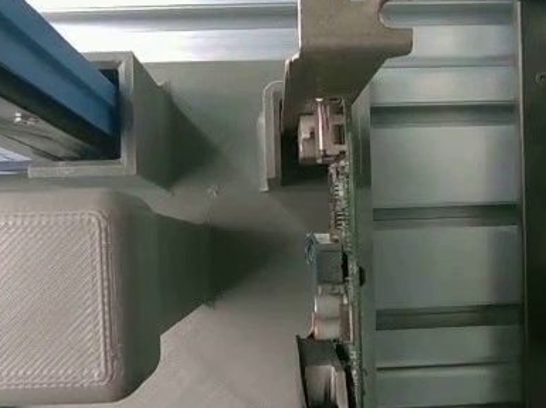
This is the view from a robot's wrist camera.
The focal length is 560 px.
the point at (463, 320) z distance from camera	0.21 m
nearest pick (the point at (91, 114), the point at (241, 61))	The point at (91, 114)
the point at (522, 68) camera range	0.20 m
